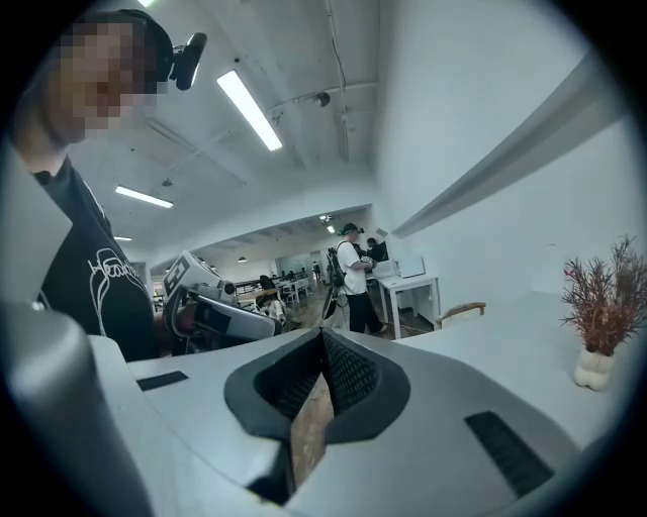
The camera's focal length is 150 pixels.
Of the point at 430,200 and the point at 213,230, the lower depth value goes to the point at 430,200.
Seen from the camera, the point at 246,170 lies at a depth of 2.74 metres.
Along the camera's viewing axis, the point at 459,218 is 0.98 metres out.
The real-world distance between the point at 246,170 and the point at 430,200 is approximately 3.29 metres.
